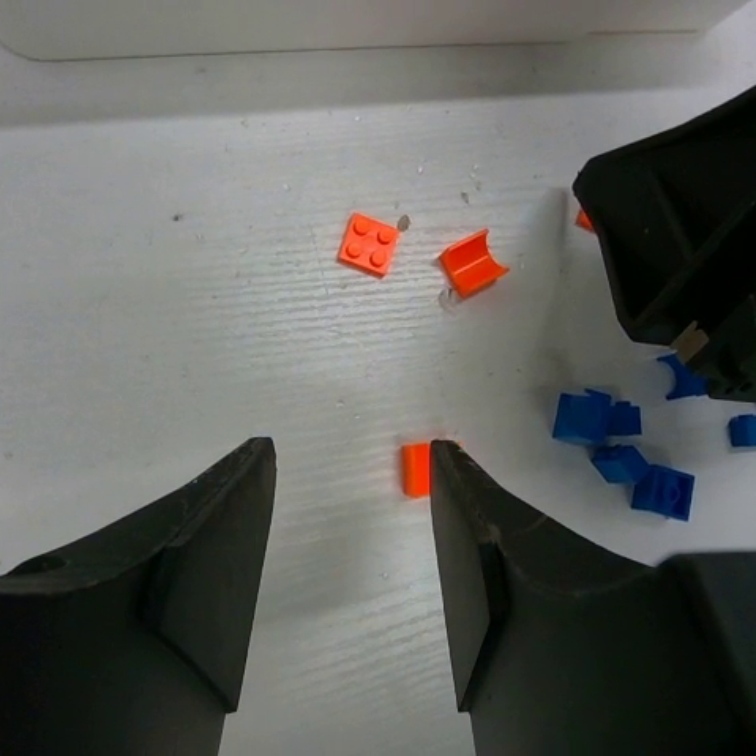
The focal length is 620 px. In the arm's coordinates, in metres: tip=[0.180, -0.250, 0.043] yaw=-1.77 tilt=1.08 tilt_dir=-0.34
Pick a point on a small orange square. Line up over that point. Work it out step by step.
Small orange square: at (368, 243)
Spot straight below the gripper: (333, 461)
Gap right in the image: about 0.010 m
Gap up in the image: about 0.068 m
Image right, in the arm's axes = (cos(yaw), sin(yaw)) = (cos(-1.77), sin(-1.77)) = (-0.198, -0.980)
Image up, in the arm's axes = (-sin(yaw), cos(yaw)) = (0.980, -0.198)
Move = gap right * image right + gap up * image up = 0.010 * (-0.198, -0.980) + 0.068 * (0.980, -0.198) = (0.065, -0.023) m
New position = tip + move = (0.180, -0.250) + (0.065, -0.023) = (0.245, -0.273) m
Distance to move = sqrt(0.065^2 + (-0.023)^2) = 0.069 m
Lined up before moving (within 0.02 m)? 0.069 >= 0.02, so no
